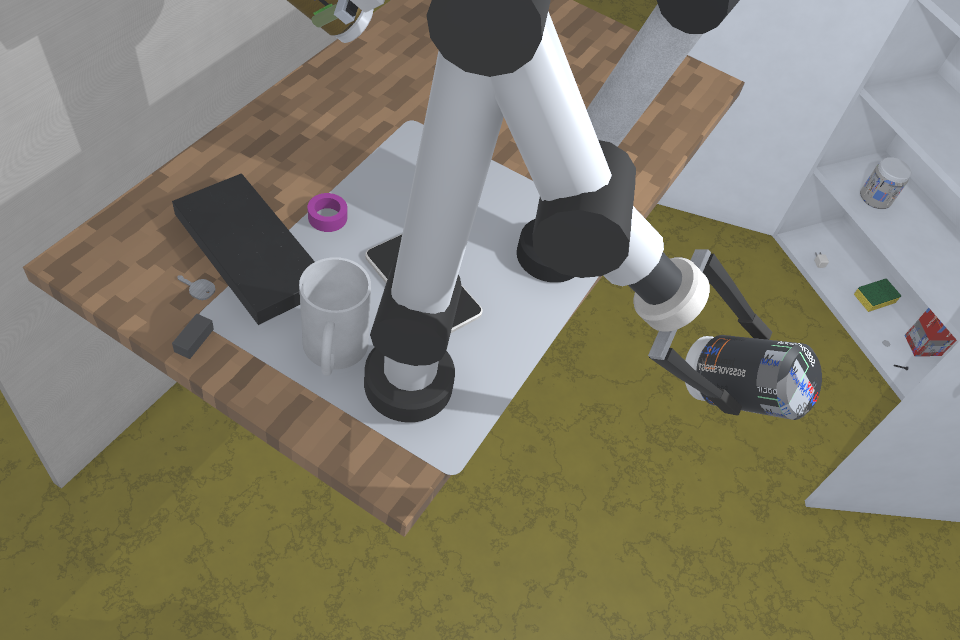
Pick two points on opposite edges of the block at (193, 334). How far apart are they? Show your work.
Real span: about 4.9 cm
Endpoints: (178, 353), (206, 318)
Span in pixels = sqrt((206 - 178)^2 + (353 - 318)^2) = 45 px
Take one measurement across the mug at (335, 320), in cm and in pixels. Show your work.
Real span: about 12.3 cm
Endpoints: (335, 257), (335, 368)
Span in pixels = 368 - 257 = 111 px
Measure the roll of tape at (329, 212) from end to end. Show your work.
Real span: about 4.6 cm
Endpoints: (308, 212), (346, 212)
Span in pixels = 346 - 308 = 38 px
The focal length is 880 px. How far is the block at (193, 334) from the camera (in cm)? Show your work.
Distance = focal length * real span / span in pixels = 880 * 4.9 / 45 = 95.8 cm
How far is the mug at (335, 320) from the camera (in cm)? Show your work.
Distance = focal length * real span / span in pixels = 880 * 12.3 / 111 = 97.5 cm
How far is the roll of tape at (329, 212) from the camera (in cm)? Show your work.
Distance = focal length * real span / span in pixels = 880 * 4.6 / 38 = 106.5 cm
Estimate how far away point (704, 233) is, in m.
2.338
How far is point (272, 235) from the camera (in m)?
1.048
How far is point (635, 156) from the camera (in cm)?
125.4
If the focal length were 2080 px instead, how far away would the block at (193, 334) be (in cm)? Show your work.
Distance = focal length * real span / span in pixels = 2080 * 4.9 / 45 = 226.5 cm
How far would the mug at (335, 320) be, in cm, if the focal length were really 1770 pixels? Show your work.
Distance = focal length * real span / span in pixels = 1770 * 12.3 / 111 = 196.1 cm
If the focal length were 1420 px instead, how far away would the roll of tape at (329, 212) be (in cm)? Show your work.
Distance = focal length * real span / span in pixels = 1420 * 4.6 / 38 = 171.9 cm
